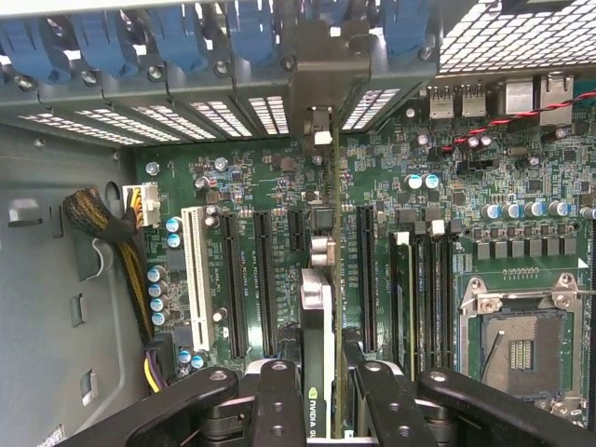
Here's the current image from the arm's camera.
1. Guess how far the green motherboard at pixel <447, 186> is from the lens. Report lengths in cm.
22.0 cm
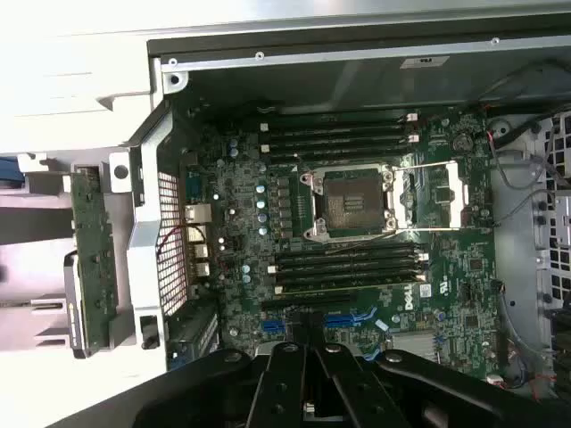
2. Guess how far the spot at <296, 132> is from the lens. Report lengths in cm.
34.9 cm
